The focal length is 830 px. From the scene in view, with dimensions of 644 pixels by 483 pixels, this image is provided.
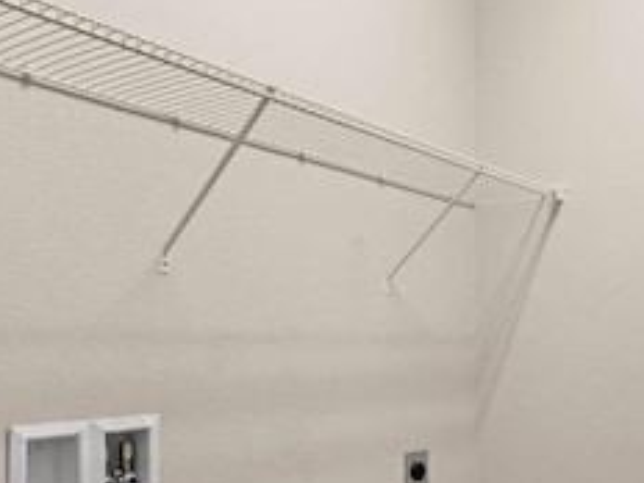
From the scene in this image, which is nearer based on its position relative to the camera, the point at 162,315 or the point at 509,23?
the point at 162,315

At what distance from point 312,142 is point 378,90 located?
348 mm

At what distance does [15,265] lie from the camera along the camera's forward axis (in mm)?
1385

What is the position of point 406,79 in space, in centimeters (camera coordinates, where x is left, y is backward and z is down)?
(-23, -223, -41)

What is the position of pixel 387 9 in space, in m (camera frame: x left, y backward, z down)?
(-0.18, -2.20, -0.58)

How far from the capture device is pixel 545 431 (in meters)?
2.21

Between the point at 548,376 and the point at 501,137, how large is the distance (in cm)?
71

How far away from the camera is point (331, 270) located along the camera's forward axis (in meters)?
1.94

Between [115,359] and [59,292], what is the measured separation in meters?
0.15

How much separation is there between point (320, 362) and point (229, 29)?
726 millimetres

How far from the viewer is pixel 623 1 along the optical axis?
7.25 feet

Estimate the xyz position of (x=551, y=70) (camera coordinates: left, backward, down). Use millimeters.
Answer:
(-652, -2336, -470)

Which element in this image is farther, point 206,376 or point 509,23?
point 509,23

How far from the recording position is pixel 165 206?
1605 millimetres

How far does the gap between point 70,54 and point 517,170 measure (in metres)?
1.36

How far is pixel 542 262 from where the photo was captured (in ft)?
7.48

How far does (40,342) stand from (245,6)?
822 millimetres

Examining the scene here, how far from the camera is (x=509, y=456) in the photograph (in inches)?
90.1

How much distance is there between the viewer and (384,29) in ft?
7.15

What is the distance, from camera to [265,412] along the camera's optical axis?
68.6 inches

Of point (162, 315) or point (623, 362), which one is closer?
point (162, 315)
